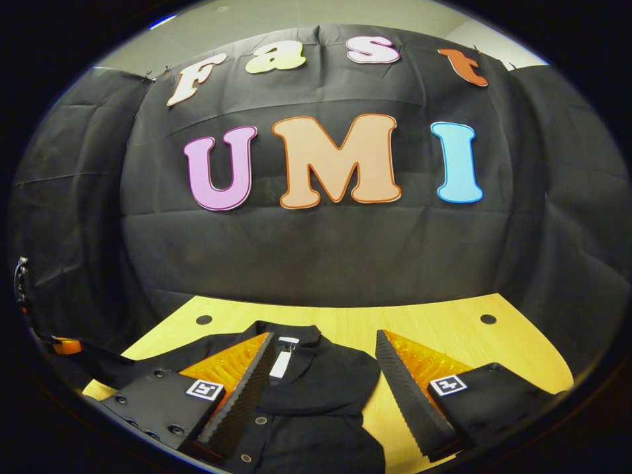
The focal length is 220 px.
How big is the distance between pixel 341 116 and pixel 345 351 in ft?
2.40

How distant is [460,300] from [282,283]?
0.64m

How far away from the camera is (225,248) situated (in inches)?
28.17

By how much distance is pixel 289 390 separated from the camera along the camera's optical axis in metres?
0.32

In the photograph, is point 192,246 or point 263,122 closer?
point 263,122

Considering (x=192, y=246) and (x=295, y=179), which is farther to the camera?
(x=192, y=246)

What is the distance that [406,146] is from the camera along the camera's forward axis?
1.885 ft

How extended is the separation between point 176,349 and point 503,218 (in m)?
1.10

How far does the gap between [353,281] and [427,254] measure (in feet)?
0.87

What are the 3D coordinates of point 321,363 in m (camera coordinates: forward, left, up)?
(0.396, -0.011, -0.308)

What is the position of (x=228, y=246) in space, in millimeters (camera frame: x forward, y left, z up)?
(712, 302, -32)

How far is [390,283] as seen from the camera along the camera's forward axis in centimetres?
67.6

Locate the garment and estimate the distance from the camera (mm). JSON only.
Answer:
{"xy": [323, 382], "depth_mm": 335}

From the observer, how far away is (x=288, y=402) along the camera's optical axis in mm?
275

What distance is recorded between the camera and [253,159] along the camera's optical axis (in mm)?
635

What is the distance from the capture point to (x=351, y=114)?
0.57 meters

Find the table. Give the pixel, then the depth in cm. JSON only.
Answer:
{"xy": [449, 335], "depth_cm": 42.7}

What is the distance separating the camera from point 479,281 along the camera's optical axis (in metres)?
0.62

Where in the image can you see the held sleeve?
(118, 362)

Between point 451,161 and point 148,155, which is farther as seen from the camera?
point 148,155
